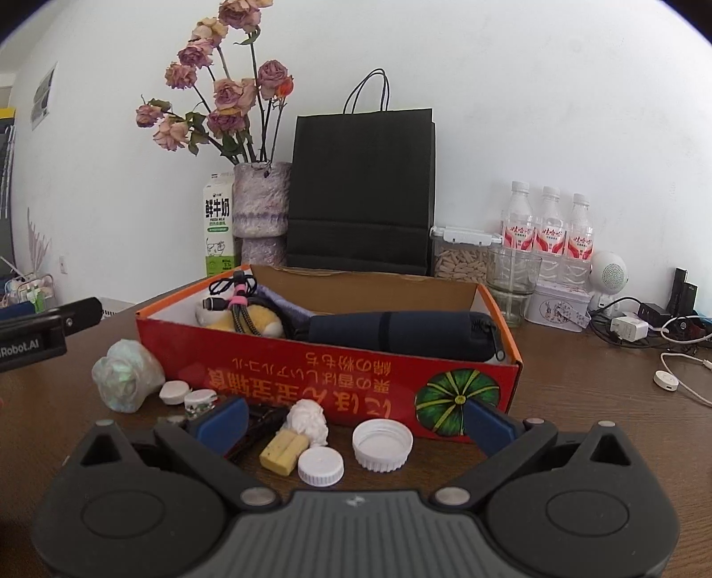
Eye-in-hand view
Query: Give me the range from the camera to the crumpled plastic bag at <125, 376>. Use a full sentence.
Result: From where the picture was taken, the crumpled plastic bag at <125, 376> is about 22.1 centimeters away.
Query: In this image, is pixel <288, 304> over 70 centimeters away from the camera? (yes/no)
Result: No
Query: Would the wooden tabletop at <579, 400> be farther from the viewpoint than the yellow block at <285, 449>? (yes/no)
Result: Yes
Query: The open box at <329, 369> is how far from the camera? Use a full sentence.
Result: In camera coordinates, the open box at <329, 369> has a depth of 22.8 centimeters.
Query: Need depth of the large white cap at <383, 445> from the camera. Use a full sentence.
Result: From where the picture was taken, the large white cap at <383, 445> is about 21.1 centimeters away.
